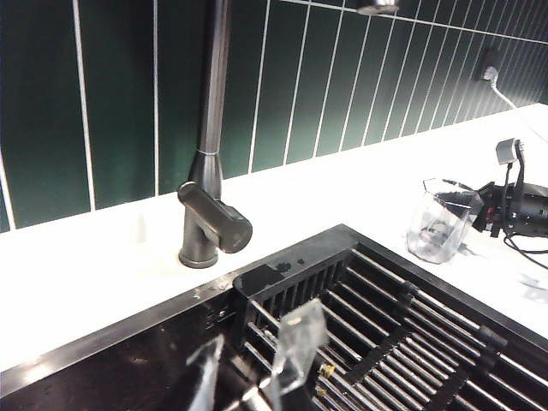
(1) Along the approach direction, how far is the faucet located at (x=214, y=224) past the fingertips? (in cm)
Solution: 25.1 centimetres forward.
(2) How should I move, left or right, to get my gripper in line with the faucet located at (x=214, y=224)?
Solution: From what I can see, left.
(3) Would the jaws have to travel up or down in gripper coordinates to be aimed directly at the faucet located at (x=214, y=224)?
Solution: Go down.
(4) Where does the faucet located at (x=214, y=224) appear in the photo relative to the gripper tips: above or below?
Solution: The faucet located at (x=214, y=224) appears above the gripper tips in the photo.
